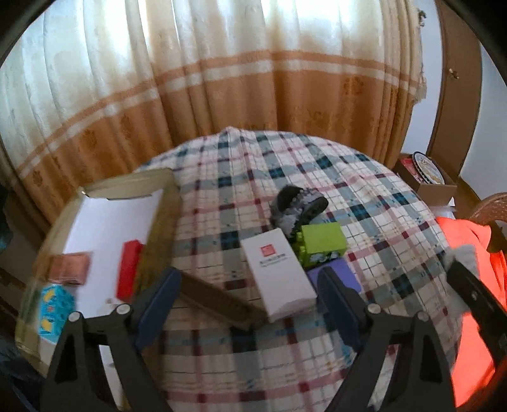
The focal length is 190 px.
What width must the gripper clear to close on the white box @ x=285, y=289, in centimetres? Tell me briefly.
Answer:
To fit around the white box @ x=285, y=289, the fingers should spread 4.0 centimetres.
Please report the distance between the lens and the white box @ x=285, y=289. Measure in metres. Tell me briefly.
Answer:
The distance between the lens and the white box @ x=285, y=289 is 0.142 metres.
